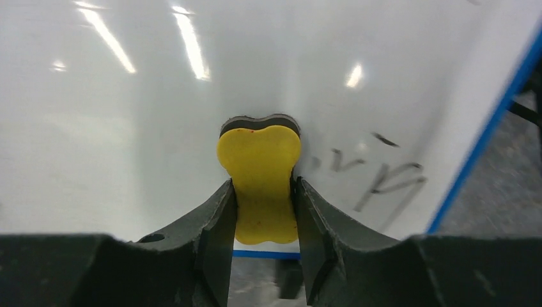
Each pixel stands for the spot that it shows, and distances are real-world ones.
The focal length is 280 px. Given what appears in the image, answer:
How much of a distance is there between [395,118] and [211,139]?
0.093 metres

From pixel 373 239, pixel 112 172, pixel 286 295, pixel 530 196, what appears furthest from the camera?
pixel 530 196

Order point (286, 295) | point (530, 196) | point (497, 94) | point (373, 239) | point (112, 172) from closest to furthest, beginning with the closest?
point (373, 239) → point (497, 94) → point (112, 172) → point (286, 295) → point (530, 196)

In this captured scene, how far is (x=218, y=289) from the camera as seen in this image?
0.088 meters

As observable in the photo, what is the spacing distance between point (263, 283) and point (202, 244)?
14.9 cm

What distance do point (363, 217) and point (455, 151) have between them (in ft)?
0.199

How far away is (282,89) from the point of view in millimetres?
128

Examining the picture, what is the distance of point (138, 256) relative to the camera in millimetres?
41

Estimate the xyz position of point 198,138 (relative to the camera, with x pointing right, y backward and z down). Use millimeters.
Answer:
(-36, -141, -8)

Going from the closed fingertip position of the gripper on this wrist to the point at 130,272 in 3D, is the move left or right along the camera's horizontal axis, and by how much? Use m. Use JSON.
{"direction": "left", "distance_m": 0.018}

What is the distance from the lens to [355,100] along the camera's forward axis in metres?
0.132

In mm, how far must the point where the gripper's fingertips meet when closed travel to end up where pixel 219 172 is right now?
27

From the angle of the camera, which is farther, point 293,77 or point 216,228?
point 293,77

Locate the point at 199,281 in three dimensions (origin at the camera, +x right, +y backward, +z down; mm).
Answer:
(-16, -65, 30)

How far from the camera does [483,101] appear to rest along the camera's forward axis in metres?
0.128

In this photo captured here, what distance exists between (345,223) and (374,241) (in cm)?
1.9

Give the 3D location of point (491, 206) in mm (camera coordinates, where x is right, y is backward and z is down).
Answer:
(188, -232, 44)

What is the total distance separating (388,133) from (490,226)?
0.167 meters

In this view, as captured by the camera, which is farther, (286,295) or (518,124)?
(518,124)

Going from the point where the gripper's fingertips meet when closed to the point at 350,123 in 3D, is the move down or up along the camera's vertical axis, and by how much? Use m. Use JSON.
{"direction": "up", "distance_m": 0.032}

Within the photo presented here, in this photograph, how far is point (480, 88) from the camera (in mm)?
125

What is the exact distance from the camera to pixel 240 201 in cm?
13.5

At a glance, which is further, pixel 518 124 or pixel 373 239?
pixel 518 124

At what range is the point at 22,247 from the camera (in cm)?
3.3

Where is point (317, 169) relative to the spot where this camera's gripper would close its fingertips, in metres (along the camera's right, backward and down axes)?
(0.028, -0.001, -0.009)

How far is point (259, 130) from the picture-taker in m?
0.118
